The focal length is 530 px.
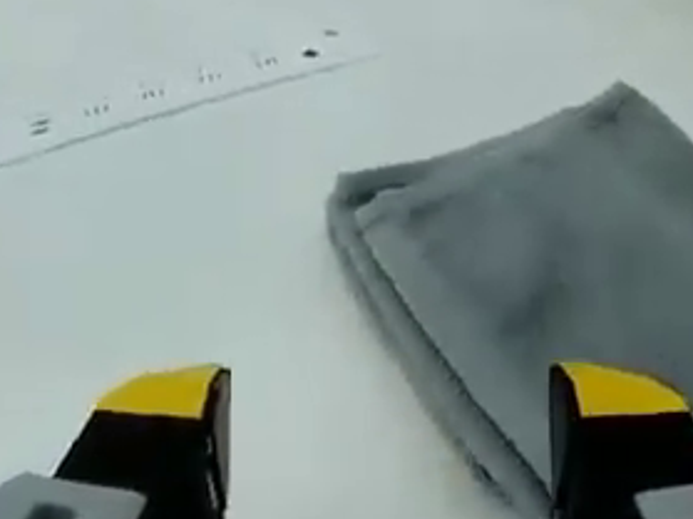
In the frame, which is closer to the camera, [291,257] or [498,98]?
[291,257]

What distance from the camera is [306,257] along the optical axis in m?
0.251

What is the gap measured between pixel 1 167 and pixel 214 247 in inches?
6.87

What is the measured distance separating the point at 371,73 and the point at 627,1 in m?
0.301

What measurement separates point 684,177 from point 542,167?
7.4 centimetres

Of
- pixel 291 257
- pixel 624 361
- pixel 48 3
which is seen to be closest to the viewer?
pixel 624 361

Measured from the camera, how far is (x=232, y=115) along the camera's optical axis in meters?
0.317

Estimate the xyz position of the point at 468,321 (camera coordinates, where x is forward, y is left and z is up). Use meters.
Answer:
(0.185, -0.043, -0.023)

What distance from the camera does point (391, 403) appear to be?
0.205 metres

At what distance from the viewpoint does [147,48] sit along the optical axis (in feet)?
1.224

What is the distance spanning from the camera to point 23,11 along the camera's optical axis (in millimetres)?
436

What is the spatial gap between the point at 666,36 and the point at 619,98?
225 millimetres

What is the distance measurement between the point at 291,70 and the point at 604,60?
24.2 cm

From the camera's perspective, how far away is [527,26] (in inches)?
15.18

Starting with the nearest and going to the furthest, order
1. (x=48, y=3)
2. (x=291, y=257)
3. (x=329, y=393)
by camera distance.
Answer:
(x=329, y=393)
(x=291, y=257)
(x=48, y=3)

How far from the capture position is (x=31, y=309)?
9.08 inches

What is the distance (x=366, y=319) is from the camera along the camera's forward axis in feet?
0.749

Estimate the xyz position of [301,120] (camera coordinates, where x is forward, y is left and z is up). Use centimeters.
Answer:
(31.2, 2.8, 8.3)

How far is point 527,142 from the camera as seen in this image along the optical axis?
0.773 feet

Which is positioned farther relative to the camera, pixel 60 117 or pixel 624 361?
pixel 60 117

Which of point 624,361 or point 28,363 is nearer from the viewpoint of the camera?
point 624,361

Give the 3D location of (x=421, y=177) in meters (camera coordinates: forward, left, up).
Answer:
(0.230, -0.033, 0.036)

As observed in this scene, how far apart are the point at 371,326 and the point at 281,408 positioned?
52mm
